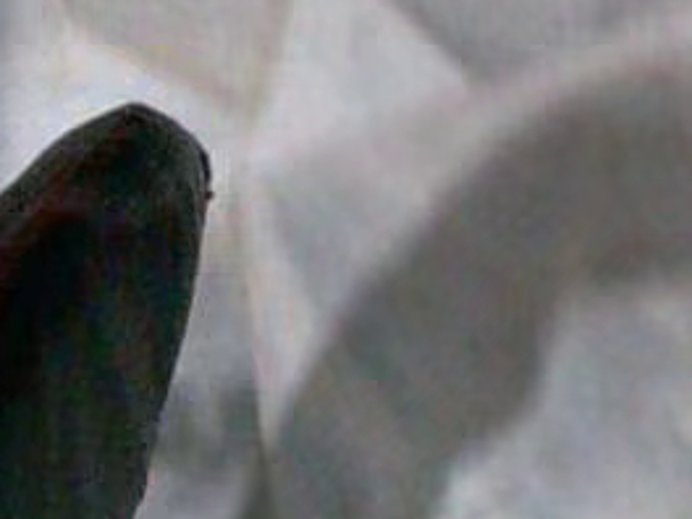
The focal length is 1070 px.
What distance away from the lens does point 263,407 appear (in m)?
0.681

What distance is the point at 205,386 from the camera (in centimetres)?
69.3

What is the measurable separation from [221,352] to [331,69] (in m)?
0.196

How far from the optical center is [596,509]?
24.56 inches

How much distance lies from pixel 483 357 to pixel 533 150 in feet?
0.434

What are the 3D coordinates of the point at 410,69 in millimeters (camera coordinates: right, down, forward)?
(43, -125, 689)

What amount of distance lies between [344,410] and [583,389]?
0.479 feet

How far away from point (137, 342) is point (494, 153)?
23.33 inches

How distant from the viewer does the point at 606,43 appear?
2.147 ft

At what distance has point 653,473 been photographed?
0.616 meters

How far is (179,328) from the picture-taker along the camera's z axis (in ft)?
0.334

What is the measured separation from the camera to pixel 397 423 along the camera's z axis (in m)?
0.658

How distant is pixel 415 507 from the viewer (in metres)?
0.648

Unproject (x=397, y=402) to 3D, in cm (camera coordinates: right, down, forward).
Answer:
(3.3, 8.6, 66.0)

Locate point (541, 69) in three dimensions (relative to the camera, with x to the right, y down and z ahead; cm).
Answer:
(12.5, -12.1, 66.4)

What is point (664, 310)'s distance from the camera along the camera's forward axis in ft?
2.057

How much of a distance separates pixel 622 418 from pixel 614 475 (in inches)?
1.31

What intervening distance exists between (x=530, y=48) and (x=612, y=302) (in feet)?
0.558
